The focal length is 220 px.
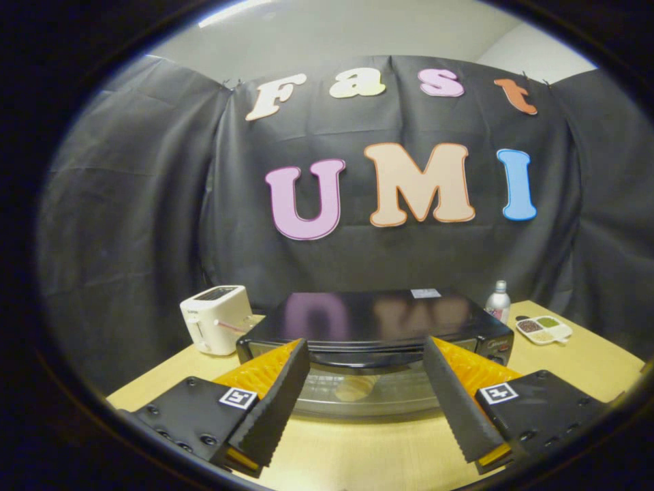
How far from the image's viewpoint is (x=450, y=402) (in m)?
0.065

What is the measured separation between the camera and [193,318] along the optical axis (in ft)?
1.499

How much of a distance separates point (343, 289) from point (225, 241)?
1.793 ft

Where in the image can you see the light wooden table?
[581, 365]

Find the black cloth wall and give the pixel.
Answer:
(131, 204)

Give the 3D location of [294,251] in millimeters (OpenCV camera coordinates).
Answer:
(-119, 26, 811)

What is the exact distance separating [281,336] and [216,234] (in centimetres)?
77.8

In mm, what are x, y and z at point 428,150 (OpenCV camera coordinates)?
(332, -386, 650)

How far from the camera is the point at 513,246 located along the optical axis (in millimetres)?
599

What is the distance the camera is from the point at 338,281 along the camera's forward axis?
77.3 cm

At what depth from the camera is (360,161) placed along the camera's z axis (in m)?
0.718

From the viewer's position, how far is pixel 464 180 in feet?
2.042

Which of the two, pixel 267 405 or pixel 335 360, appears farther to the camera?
pixel 335 360

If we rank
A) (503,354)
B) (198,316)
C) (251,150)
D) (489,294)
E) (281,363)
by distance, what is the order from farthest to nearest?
(251,150) > (489,294) > (198,316) > (503,354) > (281,363)

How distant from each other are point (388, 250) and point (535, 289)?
66.1 cm

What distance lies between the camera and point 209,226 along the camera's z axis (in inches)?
35.46

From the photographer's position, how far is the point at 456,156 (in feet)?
2.036

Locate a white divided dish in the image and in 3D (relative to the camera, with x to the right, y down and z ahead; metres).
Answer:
[543,330], at (0.568, 0.264, 0.337)

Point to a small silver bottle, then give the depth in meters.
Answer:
(499, 301), 0.379 meters

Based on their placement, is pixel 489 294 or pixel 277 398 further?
pixel 489 294

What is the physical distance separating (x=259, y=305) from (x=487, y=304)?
822 mm

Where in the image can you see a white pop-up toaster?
(216, 318)
